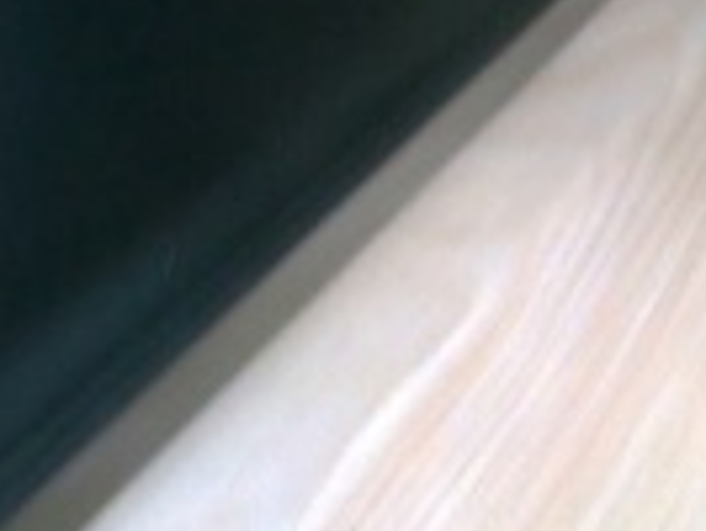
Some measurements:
The point at (395, 257) and the point at (437, 23): which is further from the camera? -> the point at (437, 23)
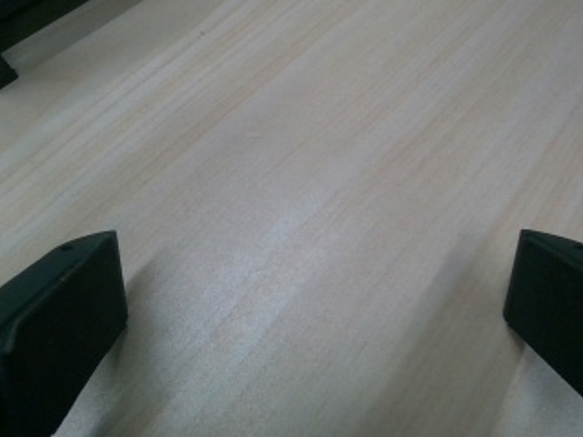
The point at (197, 381) and the tabletop at (299, 182): which is further from the camera? -> the tabletop at (299, 182)
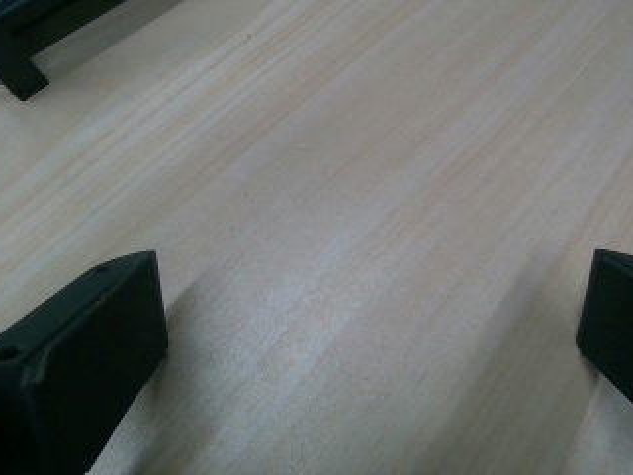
The point at (560, 369) and the rack at (14, 68): which is further from the camera? -> the rack at (14, 68)
